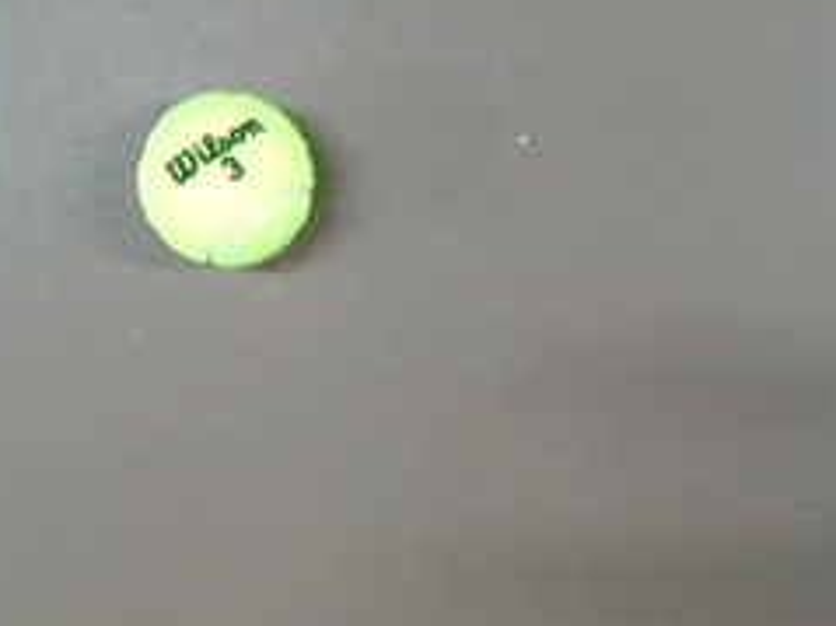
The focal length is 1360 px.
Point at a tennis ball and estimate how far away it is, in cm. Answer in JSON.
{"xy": [229, 176], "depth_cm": 51.2}
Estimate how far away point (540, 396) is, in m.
0.588
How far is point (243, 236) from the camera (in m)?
0.524
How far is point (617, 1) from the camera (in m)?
0.562
